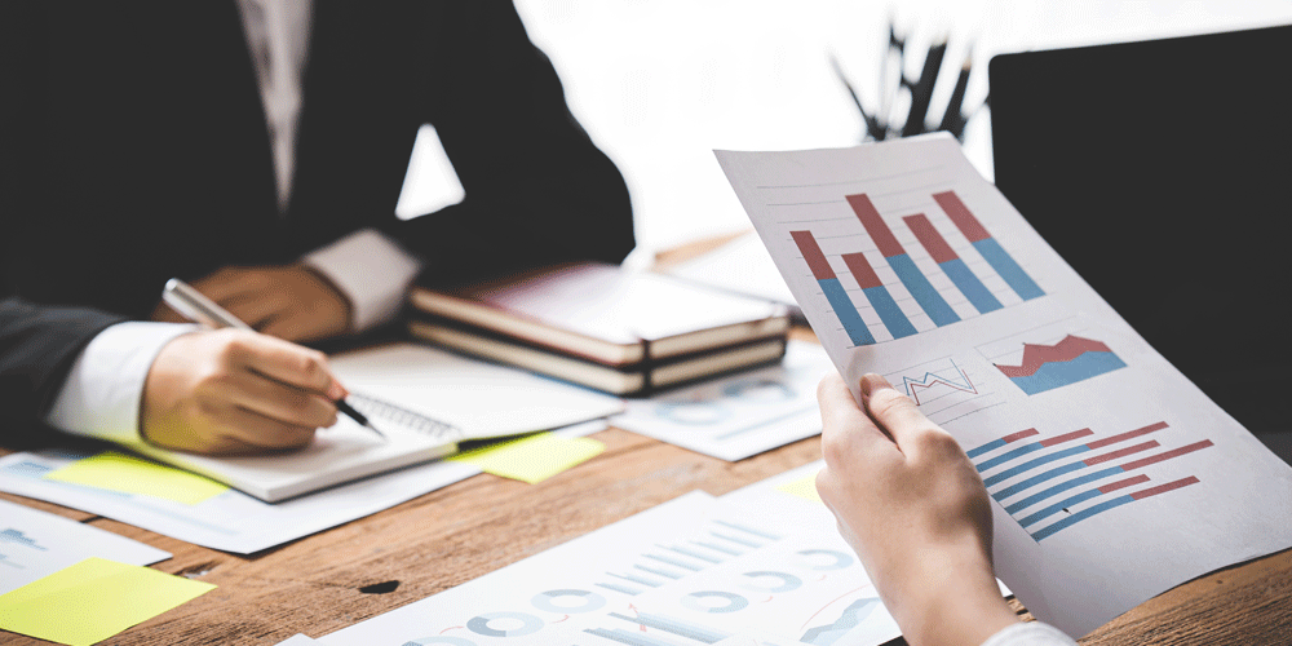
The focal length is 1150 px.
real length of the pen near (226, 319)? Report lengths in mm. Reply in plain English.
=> It comes to about 149 mm.
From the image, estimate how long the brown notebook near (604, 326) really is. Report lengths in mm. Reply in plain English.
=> around 237 mm
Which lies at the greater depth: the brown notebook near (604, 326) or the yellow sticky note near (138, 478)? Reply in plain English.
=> The brown notebook is further away.
